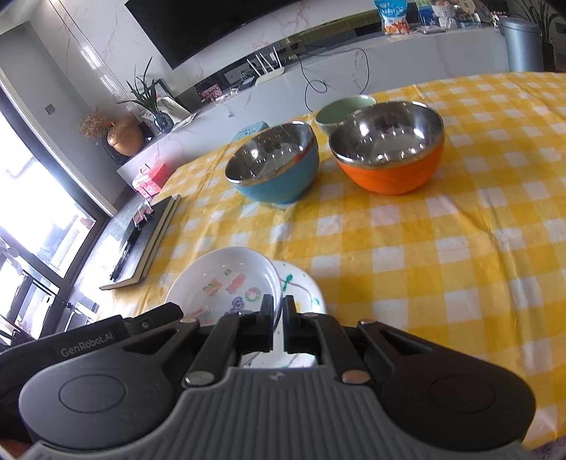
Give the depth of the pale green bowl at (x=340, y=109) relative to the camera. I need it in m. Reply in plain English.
The distance from the camera to the pale green bowl at (x=340, y=109) is 0.362 metres.
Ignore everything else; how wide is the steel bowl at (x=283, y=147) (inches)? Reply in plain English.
The span of the steel bowl at (x=283, y=147) from edge to edge is 4.5 inches.
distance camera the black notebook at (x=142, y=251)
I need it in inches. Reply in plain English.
The black notebook at (x=142, y=251) appears at a camera distance of 15.8 inches.
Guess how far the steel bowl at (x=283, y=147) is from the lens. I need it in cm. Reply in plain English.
The depth of the steel bowl at (x=283, y=147) is 33.6 centimetres.
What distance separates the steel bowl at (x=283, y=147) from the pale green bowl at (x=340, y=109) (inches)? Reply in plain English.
The distance of the steel bowl at (x=283, y=147) from the pale green bowl at (x=340, y=109) is about 4.7 inches.
